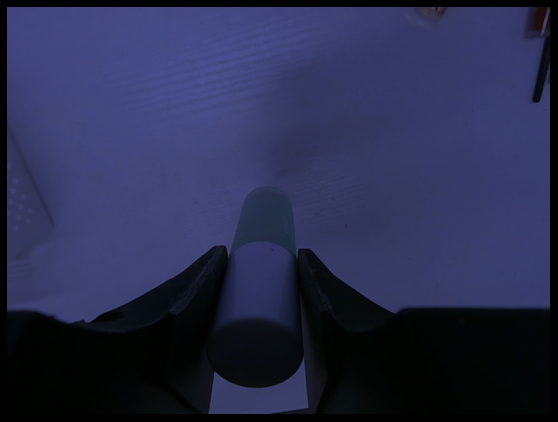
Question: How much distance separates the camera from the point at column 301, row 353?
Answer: The distance from the camera to the point at column 301, row 353 is 99 millimeters.

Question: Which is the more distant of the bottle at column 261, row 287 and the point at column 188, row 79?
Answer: Seen from the camera, of the bottle at column 261, row 287 and the point at column 188, row 79 the further one is the point at column 188, row 79.

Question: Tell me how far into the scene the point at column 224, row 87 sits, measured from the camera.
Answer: The photo places the point at column 224, row 87 at a depth of 227 millimeters.

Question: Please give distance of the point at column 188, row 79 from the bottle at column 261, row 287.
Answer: The direct distance between the point at column 188, row 79 and the bottle at column 261, row 287 works out to 176 millimeters.

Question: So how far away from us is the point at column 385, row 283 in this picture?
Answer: Relative to the camera, the point at column 385, row 283 sits at a depth of 281 millimeters.

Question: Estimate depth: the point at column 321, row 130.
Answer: The point at column 321, row 130 lies at roughly 236 millimeters from the camera.

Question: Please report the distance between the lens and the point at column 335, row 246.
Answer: The camera sees the point at column 335, row 246 at a depth of 269 millimeters.

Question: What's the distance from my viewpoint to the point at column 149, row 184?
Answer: The camera sees the point at column 149, row 184 at a depth of 256 millimeters.

